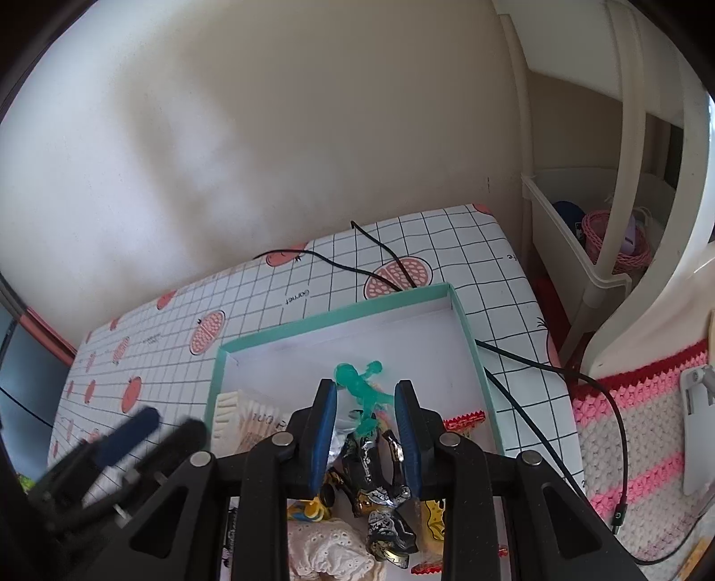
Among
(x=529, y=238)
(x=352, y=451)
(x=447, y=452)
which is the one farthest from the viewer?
(x=529, y=238)

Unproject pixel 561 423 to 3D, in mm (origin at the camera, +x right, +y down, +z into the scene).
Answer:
(137, 74, 141)

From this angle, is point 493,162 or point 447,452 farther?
point 493,162

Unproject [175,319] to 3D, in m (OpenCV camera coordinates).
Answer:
(-0.304, 0.007, 0.376)

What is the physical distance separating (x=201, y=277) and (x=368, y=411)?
0.500m

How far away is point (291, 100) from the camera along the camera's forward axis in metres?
0.258

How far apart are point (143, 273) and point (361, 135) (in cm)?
56.4

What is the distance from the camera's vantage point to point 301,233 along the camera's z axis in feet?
1.403

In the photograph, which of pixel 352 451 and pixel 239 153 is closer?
pixel 352 451

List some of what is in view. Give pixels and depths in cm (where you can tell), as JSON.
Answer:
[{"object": "white rack", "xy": [581, 250], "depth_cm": 19.5}, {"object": "black cable", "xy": [536, 367]}]

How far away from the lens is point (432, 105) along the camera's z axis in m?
0.257

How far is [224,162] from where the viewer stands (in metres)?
0.321

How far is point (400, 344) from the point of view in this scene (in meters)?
0.216

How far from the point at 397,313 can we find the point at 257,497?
0.604ft

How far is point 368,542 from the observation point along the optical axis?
0.115 meters

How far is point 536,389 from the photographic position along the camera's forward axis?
16.2 cm

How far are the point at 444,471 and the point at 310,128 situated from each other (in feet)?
1.225

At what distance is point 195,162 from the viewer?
314mm
